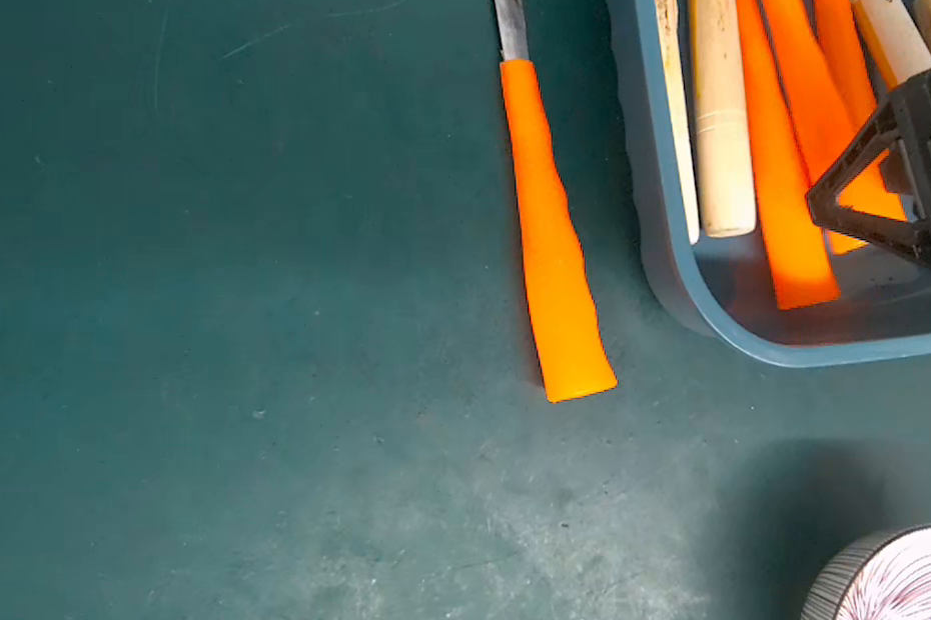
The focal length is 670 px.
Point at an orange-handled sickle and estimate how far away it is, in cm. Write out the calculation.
Pixel: (575, 363)
Endpoints: (509, 61), (583, 395)
Size in pixels = √((583 - 509)² + (395 - 61)²) = 342 px
Real size ≈ 14.4 cm
Distance = focal length × real size / size in pixels = 670 × 14.4 / 342 = 28.2 cm
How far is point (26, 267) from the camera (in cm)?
26.2
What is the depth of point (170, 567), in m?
0.265
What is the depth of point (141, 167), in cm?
27.3
